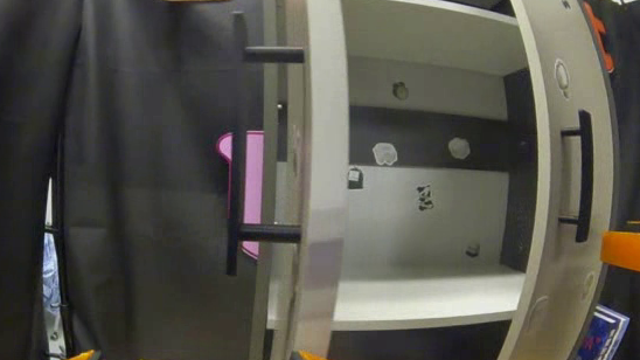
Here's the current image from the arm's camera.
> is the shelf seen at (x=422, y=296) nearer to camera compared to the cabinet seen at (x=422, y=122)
Yes.
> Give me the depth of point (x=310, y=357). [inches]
5.4
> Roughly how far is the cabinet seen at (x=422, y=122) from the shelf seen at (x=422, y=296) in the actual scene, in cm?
36.9
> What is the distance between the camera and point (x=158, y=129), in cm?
61.7
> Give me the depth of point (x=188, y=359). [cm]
65.2
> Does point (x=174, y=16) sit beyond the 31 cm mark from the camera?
Yes.
